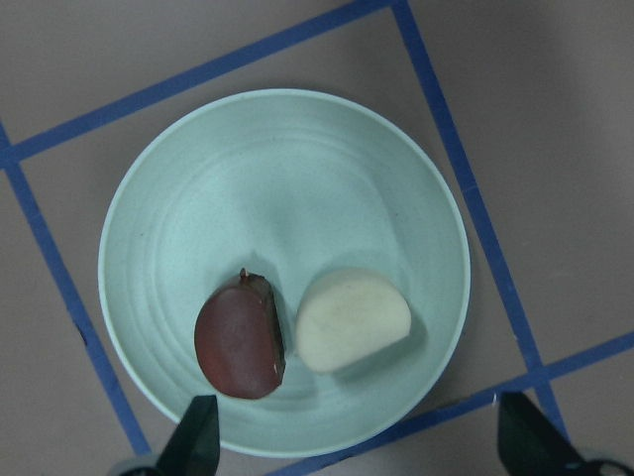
Q: Which sits in front relative to the camera, the point at (532, 458) or the point at (389, 34)?
A: point at (532, 458)
Q: Find the depth of the point at (81, 388). (in cm) A rough figure will do. Just the number.
A: 28
Q: The point at (136, 296) is how far from the camera in cm? A rough figure will do. Just the number.
A: 26
Q: How far off is the point at (236, 447) from whoever took this picture in cm? A rough figure will do. Just the number.
A: 25
Q: How far is the point at (611, 430) away from the point at (81, 388) in cm? A rough figure will do. Just the number.
A: 33
